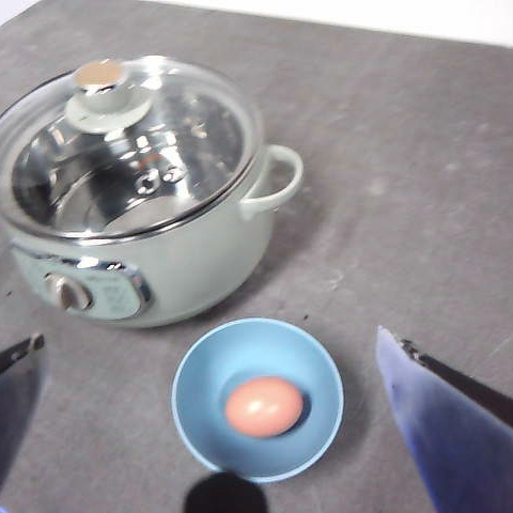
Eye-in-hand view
Operator check: the egg left or right of TCP?
(A) right (B) left
(A) right
Along the approach vector, what's the offset from the TCP to the egg?
(A) 6.1 cm (B) 17.4 cm (C) 10.3 cm
(B) 17.4 cm
Would you say the end effector should go up or down, in its camera view, to point directly at the egg?
(A) down (B) up
(A) down
